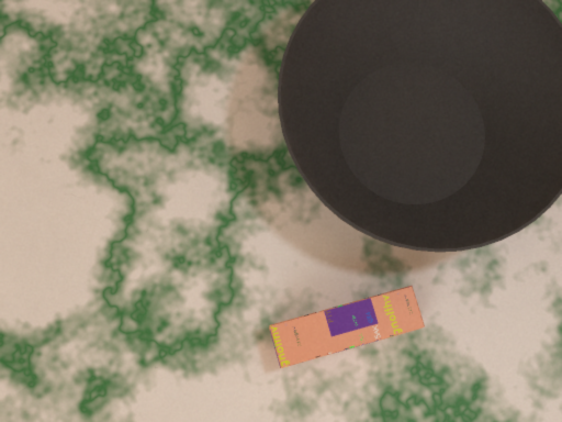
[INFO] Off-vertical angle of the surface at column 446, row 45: 39°
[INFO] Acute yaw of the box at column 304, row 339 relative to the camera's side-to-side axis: 16°
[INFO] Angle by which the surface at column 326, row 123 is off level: 50°
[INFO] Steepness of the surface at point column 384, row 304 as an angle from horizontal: 0°
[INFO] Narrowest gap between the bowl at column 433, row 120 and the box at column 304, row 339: 0.032 meters
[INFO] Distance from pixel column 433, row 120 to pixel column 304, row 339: 0.175 meters
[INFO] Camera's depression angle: 78°
